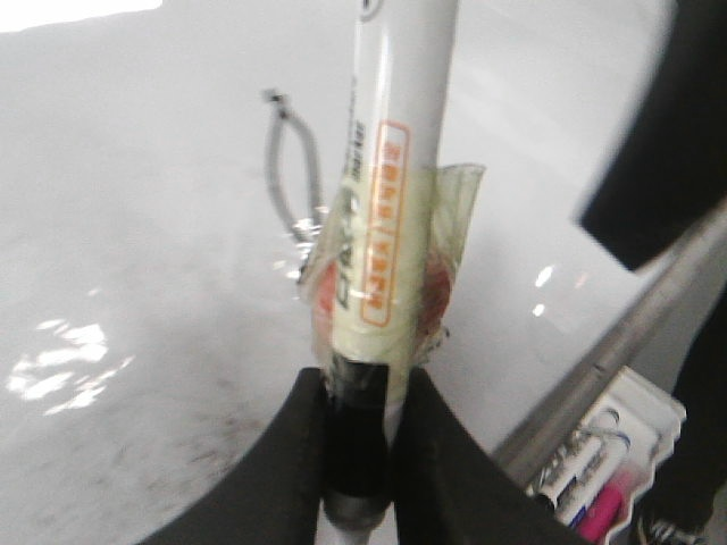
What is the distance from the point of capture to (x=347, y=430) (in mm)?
98

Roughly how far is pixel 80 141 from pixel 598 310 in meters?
0.26

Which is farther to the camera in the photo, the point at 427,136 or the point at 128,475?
the point at 128,475

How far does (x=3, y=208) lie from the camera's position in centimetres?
13.4

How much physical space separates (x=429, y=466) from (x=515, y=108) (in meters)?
0.24

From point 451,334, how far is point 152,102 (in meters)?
0.14

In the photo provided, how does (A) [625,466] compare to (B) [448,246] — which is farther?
(A) [625,466]

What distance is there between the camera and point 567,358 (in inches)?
10.72

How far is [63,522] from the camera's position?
0.430 feet

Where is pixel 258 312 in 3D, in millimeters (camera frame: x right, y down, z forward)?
(-32, 19, 172)

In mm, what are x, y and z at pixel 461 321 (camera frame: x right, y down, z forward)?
(40, 29, 229)

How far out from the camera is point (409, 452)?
8.8 centimetres

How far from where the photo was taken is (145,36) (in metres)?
0.17

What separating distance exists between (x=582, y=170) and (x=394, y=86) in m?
0.25

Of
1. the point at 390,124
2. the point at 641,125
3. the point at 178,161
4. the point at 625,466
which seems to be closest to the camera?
the point at 390,124

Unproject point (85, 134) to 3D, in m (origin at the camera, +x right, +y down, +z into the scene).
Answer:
(-0.073, -0.030, 0.149)

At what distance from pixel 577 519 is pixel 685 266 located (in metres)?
0.18

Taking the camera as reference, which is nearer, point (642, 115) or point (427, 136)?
point (427, 136)

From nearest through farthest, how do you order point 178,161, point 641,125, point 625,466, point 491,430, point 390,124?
point 390,124
point 641,125
point 178,161
point 491,430
point 625,466

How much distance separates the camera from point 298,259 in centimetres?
18.4

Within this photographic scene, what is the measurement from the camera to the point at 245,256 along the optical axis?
17.2 cm

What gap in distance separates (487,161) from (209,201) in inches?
5.61

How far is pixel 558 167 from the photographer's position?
0.30 m
